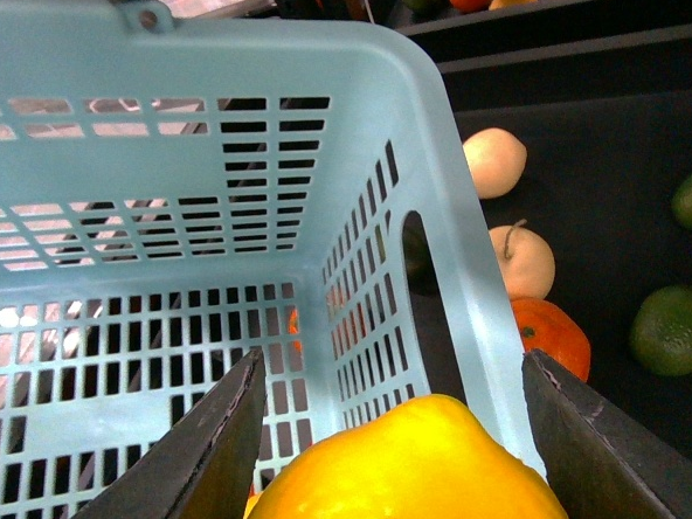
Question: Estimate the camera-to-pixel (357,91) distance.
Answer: 23.0 cm

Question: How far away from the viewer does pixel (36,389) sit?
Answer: 30.4 cm

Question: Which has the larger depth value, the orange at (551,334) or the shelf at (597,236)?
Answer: The shelf

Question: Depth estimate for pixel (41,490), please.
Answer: 29.5 cm

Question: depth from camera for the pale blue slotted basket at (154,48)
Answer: 19.0 cm

